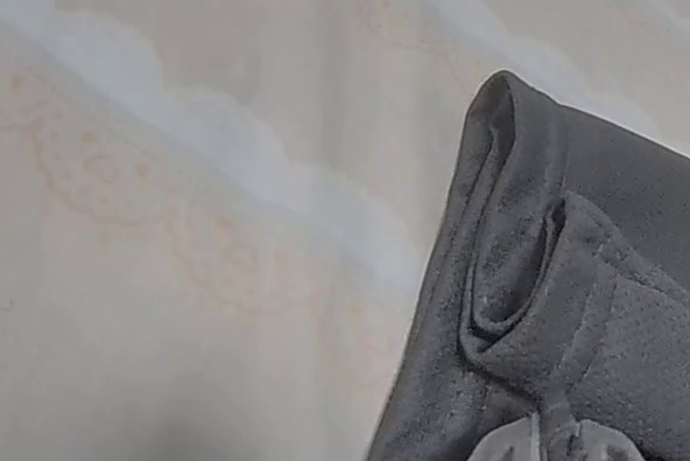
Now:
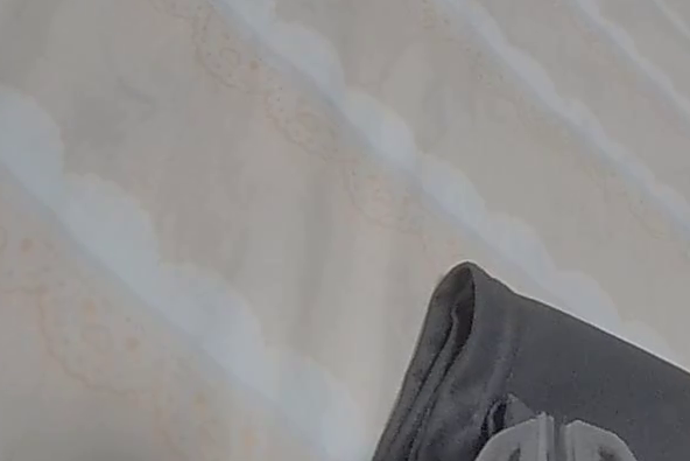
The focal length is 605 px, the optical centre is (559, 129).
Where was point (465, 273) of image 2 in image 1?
[502, 84]
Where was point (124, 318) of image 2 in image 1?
[131, 144]
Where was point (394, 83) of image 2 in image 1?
out of view
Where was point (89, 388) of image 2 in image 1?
[96, 220]
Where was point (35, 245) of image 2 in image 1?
[28, 81]
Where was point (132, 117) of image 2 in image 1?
out of view
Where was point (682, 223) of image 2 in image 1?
out of view
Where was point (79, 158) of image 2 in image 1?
out of view
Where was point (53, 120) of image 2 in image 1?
out of view
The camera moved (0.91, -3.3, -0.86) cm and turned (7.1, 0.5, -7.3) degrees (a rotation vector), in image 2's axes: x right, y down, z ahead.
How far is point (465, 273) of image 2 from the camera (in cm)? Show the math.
Same point in image 1: (502, 84)
Lens distortion: small
Corrected for the turn = (502, 84) rotated by (-7.1, -0.5, 7.3) degrees = (498, 152)
Parallax in y = 152 - 273 = -121 px
Pixels from centre = 152 - 129 = 23 px
Depth = (focal length * move down - pixels from centre * move ahead) / parallax = (605 * (-3.3) - 23 * (-0.86)) / (-121) = (-1996.5 - (-19.78)) / (-121) = -1976.72 / (-121) = 16.3 cm
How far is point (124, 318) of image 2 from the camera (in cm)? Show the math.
Same point in image 1: (131, 144)
Lens distortion: too large to triangulate
Depth ~ 10.2 cm
